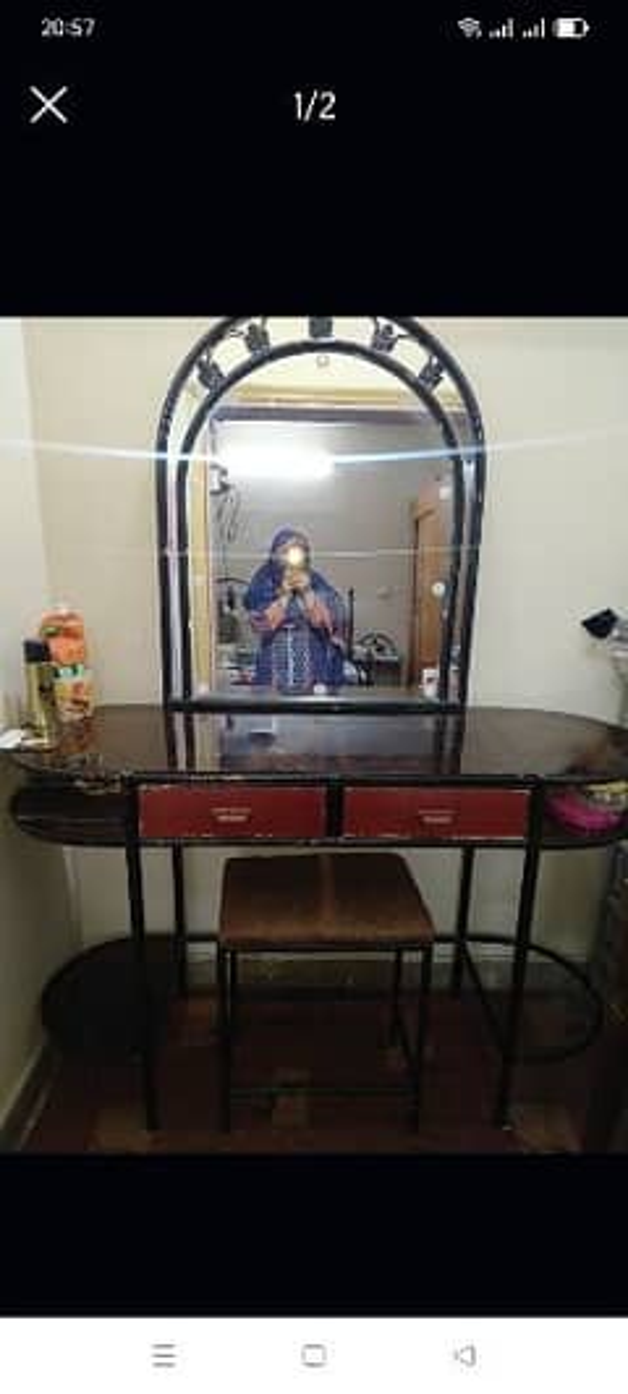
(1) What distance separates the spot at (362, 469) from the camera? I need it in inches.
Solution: 54.9 in
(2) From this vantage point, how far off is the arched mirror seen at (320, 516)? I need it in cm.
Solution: 142.1 cm
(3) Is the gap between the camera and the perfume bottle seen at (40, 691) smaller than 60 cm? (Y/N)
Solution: N
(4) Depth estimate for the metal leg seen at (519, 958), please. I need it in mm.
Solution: 1247 mm
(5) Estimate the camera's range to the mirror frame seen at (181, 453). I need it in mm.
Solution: 1401 mm
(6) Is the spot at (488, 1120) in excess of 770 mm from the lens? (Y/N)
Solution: Y
